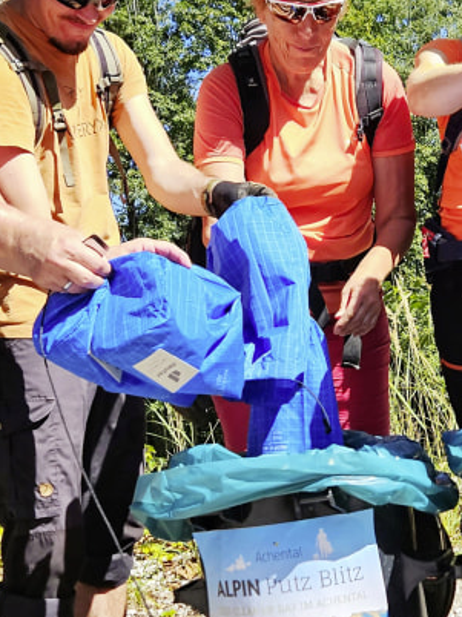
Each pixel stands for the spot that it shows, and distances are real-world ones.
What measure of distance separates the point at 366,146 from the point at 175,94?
75.1 ft

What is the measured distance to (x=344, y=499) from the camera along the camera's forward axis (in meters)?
2.07

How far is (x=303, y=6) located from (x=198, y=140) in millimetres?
461

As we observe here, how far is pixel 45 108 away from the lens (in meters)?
2.72

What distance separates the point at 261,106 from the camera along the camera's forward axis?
2913mm

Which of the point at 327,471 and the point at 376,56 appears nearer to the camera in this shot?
the point at 327,471

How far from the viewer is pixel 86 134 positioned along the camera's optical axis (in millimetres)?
2848

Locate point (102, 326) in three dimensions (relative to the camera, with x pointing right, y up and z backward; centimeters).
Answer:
(-25, -4, -212)

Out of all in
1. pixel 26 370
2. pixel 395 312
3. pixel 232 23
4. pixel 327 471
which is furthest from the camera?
pixel 232 23

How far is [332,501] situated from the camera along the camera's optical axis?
2.06 metres

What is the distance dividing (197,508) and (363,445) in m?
0.49

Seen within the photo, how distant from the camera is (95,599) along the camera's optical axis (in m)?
2.97

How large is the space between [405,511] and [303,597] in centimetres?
31

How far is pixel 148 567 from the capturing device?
186 inches

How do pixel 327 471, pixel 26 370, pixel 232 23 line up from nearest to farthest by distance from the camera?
1. pixel 327 471
2. pixel 26 370
3. pixel 232 23

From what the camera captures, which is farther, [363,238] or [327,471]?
[363,238]

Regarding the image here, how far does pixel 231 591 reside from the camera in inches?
82.8

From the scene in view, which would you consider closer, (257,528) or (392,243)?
(257,528)

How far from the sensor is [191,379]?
2167mm

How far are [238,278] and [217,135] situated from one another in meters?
0.69

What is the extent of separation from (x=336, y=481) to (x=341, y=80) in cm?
136

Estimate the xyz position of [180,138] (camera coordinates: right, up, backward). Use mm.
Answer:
(-1058, 3669, -22840)

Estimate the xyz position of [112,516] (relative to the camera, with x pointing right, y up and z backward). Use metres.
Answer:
(-0.32, -0.57, -2.92)
